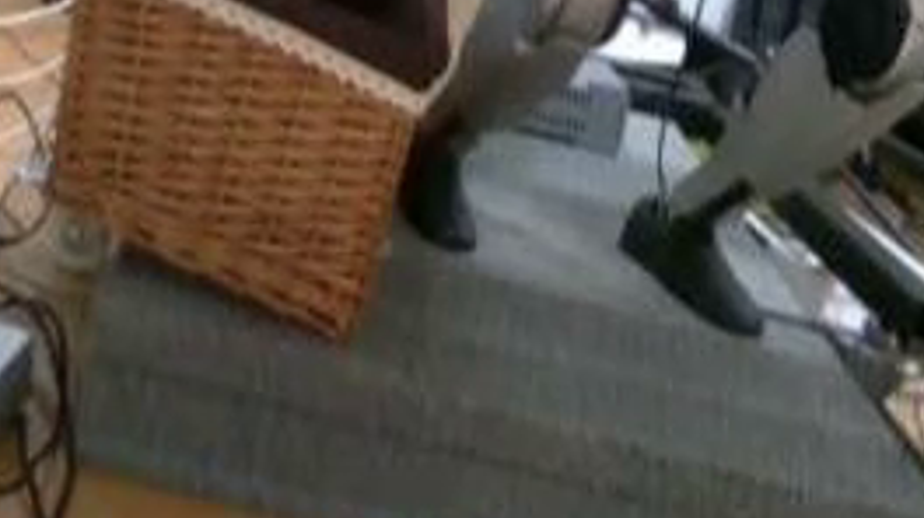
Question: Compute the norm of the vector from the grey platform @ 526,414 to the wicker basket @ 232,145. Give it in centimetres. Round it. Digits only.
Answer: 30

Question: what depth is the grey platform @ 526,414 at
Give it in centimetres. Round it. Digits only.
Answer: 97

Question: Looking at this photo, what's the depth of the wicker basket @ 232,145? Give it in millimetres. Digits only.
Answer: 959

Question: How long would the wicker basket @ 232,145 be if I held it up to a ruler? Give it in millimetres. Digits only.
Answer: 285

